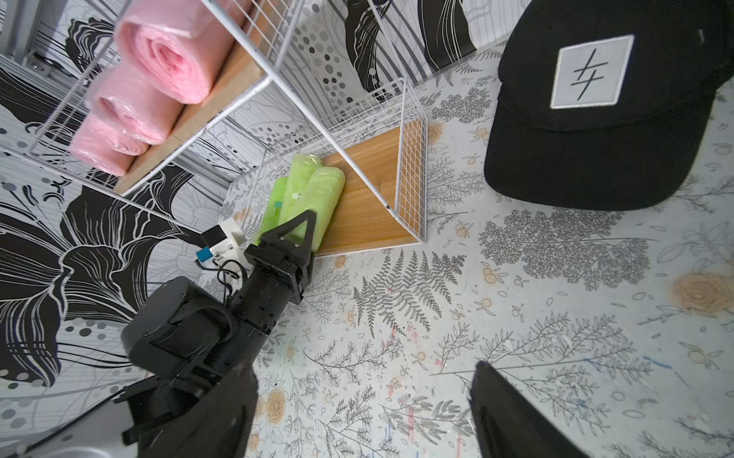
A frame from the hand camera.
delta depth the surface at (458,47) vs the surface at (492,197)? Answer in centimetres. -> Roughly 12.7 cm.
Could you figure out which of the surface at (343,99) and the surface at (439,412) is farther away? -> That would be the surface at (343,99).
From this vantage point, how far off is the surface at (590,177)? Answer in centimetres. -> I'd estimate 23.7 cm.
